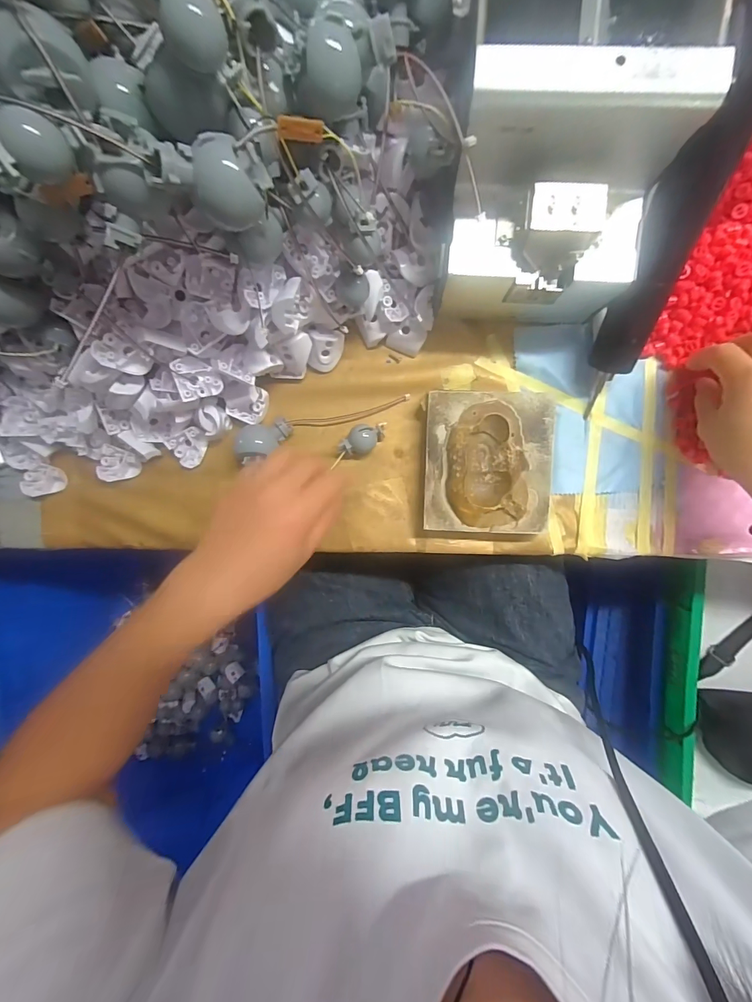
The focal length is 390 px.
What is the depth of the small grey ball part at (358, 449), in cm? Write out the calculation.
Endpoints: (332, 468), (384, 424)
Real size ~ 5.9 cm
Size in pixels = sqrt((384 - 332)**2 + (468 - 424)**2) = 68 px
Distance = focal length * real size / size in pixels = 390 * 5.9 / 68 = 33.8 cm
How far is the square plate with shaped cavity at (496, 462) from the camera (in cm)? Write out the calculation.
Endpoints: (488, 392), (488, 534)
Real size ~ 12.0 cm
Size in pixels = 534 - 392 = 142 px
Distance = focal length * real size / size in pixels = 390 * 12.0 / 142 = 33.0 cm
